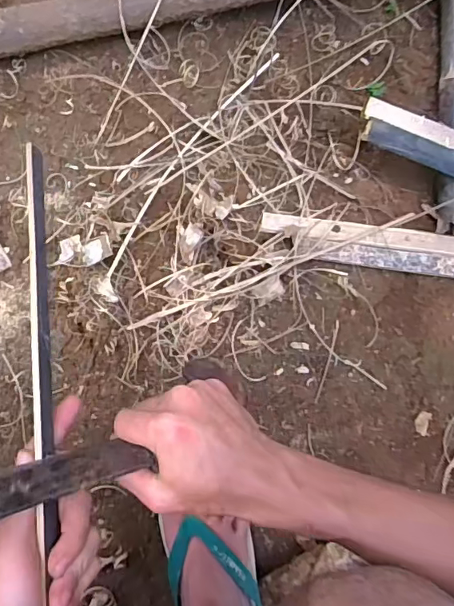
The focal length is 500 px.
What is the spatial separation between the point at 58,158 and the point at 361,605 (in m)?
0.56

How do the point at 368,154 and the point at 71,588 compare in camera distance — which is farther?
the point at 368,154

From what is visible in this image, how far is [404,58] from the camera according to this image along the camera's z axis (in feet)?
2.41

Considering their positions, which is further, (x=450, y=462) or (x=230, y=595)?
(x=450, y=462)

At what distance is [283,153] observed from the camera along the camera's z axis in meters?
0.68

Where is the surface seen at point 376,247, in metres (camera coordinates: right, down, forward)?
(0.192, -0.083, 0.714)

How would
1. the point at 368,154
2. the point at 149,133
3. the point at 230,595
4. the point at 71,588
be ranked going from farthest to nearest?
the point at 368,154 > the point at 149,133 > the point at 230,595 > the point at 71,588

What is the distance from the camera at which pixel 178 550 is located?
60.0 centimetres

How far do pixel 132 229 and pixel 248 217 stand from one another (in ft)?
0.54

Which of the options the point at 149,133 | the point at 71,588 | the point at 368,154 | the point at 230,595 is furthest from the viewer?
the point at 368,154

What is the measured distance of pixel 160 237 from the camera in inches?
24.86

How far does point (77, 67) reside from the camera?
0.62 m

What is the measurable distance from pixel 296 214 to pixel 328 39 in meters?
0.25

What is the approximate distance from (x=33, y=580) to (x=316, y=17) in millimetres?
732

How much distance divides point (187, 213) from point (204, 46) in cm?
23.2

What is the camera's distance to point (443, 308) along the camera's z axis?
0.74 metres

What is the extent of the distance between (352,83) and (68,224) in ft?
1.48

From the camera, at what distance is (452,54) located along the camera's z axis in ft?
2.31

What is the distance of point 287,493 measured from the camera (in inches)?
14.50

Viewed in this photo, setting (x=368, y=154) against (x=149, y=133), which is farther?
(x=368, y=154)

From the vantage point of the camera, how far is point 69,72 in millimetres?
614

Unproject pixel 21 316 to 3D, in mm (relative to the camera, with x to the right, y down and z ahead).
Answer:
(-263, 15, 597)

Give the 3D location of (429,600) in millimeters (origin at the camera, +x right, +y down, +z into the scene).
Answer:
(81, 122, 246)
